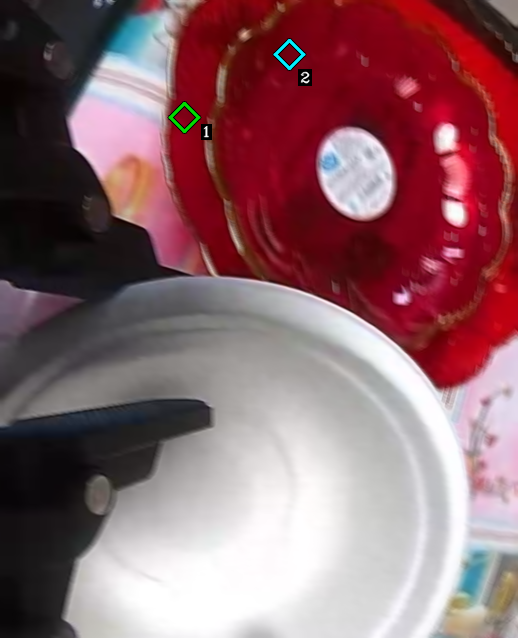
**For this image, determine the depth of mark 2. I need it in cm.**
20.2

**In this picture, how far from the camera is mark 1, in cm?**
16.1

